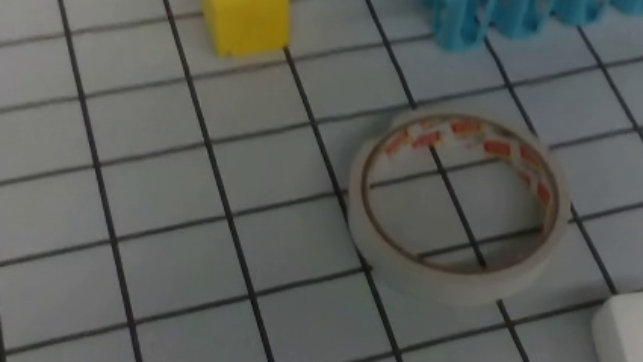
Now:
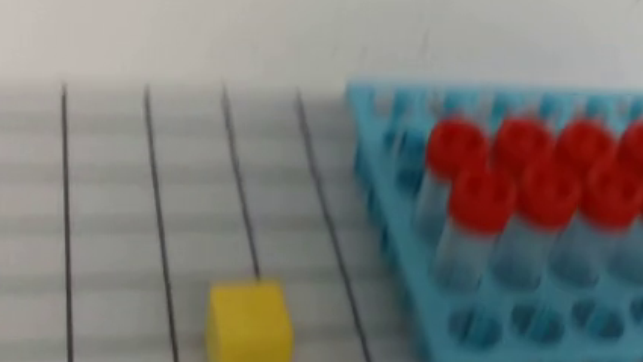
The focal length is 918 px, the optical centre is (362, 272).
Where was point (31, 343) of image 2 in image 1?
[27, 27]
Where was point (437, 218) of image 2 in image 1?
out of view
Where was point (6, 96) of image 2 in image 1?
out of view
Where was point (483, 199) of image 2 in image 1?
out of view
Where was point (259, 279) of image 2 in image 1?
out of view
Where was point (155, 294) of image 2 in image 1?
out of view
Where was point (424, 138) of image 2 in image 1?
out of view
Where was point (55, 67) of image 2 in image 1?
out of view
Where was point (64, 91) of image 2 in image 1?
out of view
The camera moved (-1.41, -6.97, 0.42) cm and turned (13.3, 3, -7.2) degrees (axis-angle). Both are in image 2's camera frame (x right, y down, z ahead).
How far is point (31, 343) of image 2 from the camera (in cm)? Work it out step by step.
Same point in image 1: (27, 27)
Lens distortion: small
Without the rotation = (27, 27) rotated by (-13.3, -3, 7.2) degrees = (5, 201)
Disparity in y = 201 - 343 = -142 px
Pixels from centre = 201 - 272 = -71 px
Depth = (focal length * move down - pixels from centre * move ahead) / disparity = (918 * (-6.97) - (-71) * 0.42) / (-142) = (-6398.46 - (-29.82)) / (-142) = -6368.64 / (-142) = 44.8 cm
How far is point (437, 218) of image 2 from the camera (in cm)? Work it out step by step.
Same point in image 1: out of view, so can't triangulate
Depth by eye ≈ 47.5 cm
